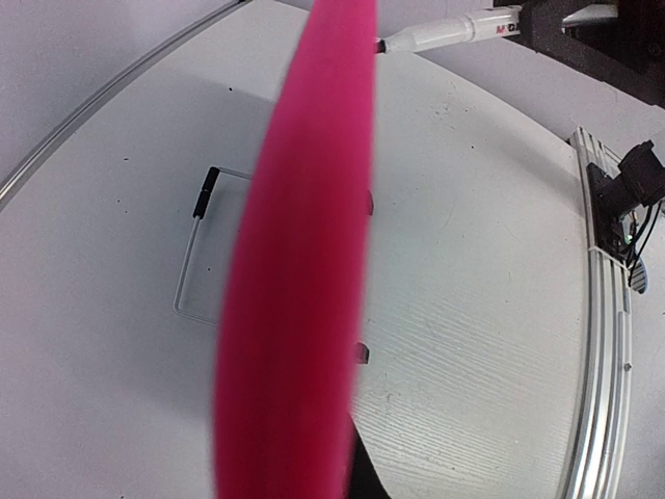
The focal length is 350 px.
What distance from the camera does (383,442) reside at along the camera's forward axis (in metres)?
0.269

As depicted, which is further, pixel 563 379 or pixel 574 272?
pixel 574 272

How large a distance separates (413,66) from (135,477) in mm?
682

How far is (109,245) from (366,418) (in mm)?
289

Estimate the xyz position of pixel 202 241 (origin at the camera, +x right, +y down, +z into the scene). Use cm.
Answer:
(-11.7, -0.1, 32.8)

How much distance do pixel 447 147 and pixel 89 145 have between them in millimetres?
471

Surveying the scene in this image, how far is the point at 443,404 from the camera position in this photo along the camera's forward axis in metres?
0.294

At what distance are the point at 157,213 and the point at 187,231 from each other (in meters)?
0.040

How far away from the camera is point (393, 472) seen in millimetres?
256

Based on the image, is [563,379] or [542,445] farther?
[563,379]

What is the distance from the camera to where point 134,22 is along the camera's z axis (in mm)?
415

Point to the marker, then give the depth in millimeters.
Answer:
(447,31), 86 millimeters

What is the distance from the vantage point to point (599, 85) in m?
0.476

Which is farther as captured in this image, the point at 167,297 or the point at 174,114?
the point at 174,114

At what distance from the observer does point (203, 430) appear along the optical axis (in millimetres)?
248

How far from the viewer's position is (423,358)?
0.313 metres

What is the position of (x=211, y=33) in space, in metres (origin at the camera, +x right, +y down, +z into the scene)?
(-0.190, -0.353, 0.506)

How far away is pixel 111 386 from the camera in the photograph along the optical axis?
0.808 feet
